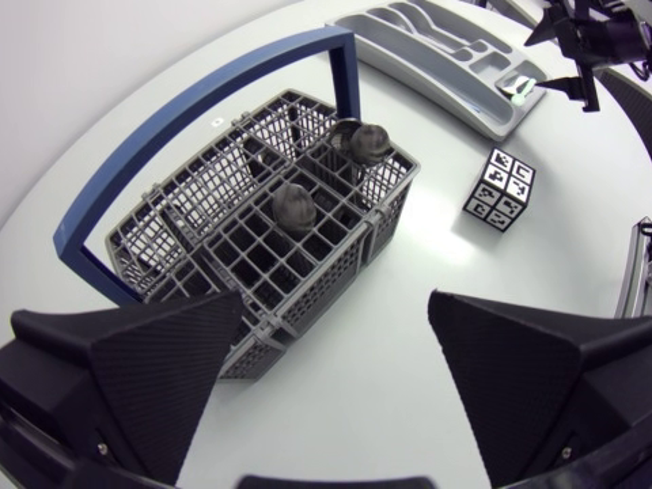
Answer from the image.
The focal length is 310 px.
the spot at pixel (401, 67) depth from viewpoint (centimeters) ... 38.8
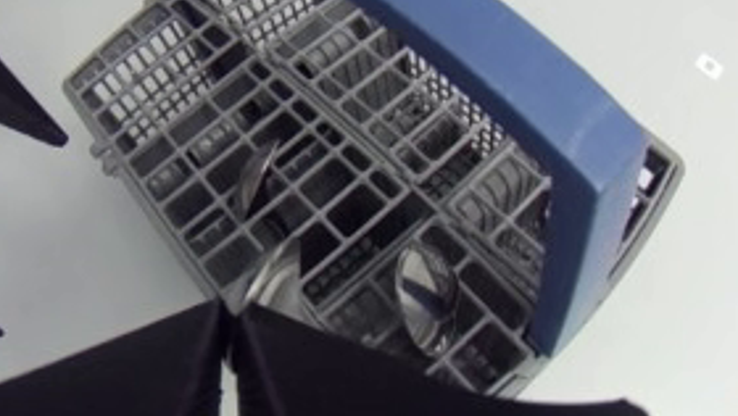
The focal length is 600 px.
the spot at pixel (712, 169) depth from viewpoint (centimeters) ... 31.1
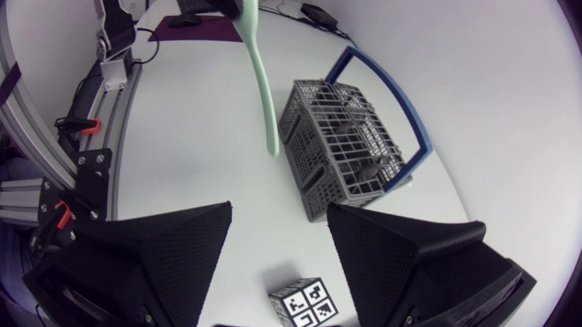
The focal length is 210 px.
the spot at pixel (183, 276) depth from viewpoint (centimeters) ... 6.0
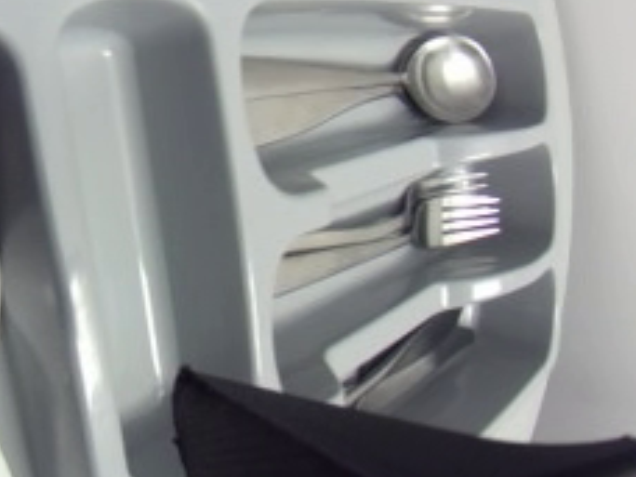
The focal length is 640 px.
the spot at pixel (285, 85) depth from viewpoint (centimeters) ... 23.2
